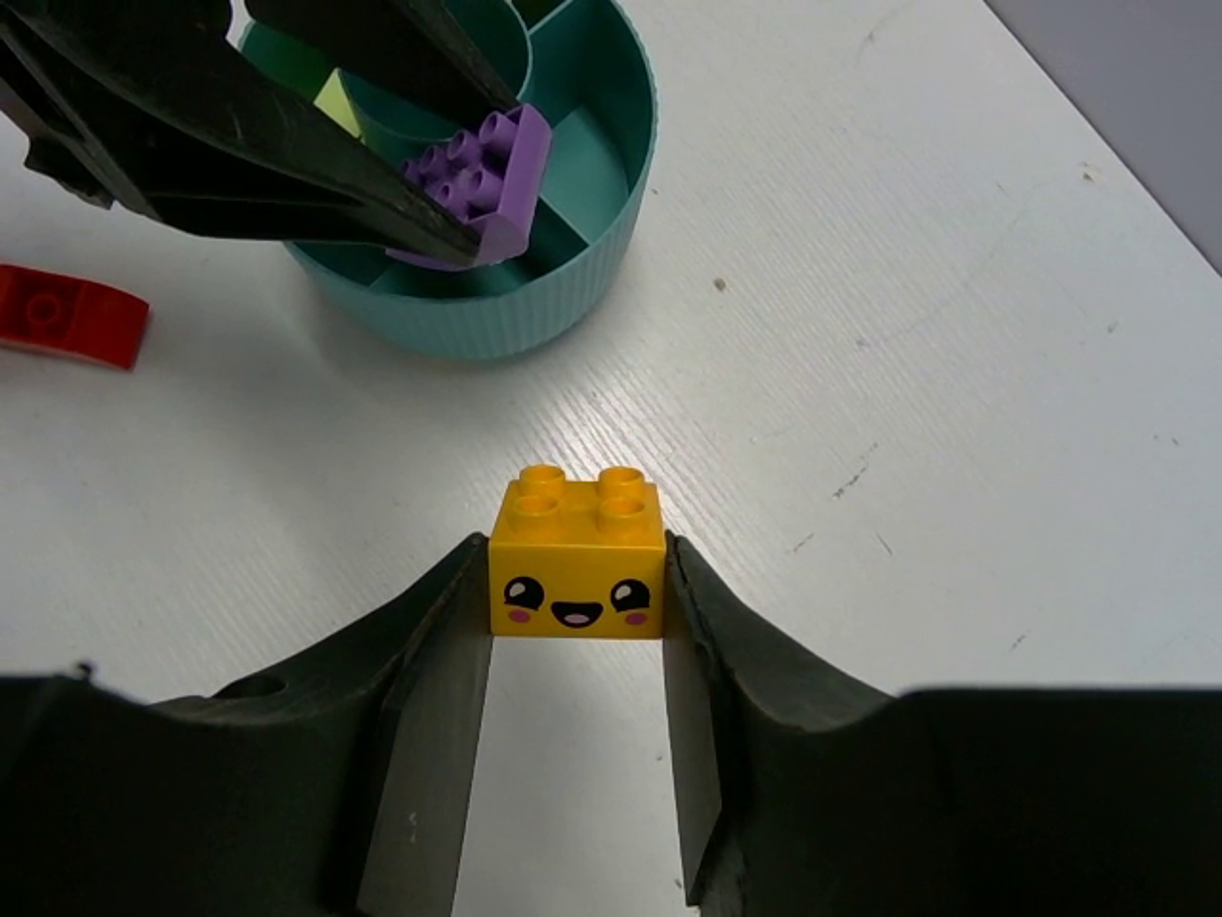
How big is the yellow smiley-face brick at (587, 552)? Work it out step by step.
Actual size ≈ 3.1 cm
Edge pixels: (489, 550), (665, 554)
Size in the image = sqrt((665 - 489)^2 + (554 - 550)^2) = 176 px
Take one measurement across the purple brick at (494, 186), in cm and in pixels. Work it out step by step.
Actual size ≈ 3.5 cm
Edge pixels: (465, 130), (526, 245)
Size in the image = sqrt((526 - 465)^2 + (245 - 130)^2) = 130 px
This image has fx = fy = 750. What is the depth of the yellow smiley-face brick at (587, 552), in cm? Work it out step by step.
Depth = focal length * actual size / size in the image = 750 * 3.1 / 176 = 13.2 cm
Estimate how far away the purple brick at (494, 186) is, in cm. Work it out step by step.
Depth = focal length * actual size / size in the image = 750 * 3.5 / 130 = 20.2 cm
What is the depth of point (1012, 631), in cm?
34.3
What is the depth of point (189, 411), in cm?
32.8
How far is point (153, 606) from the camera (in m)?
0.314
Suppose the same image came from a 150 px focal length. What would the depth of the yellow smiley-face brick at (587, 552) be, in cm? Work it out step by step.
Depth = focal length * actual size / size in the image = 150 * 3.1 / 176 = 2.6 cm
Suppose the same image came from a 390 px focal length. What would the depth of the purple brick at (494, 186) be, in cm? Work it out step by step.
Depth = focal length * actual size / size in the image = 390 * 3.5 / 130 = 10.5 cm
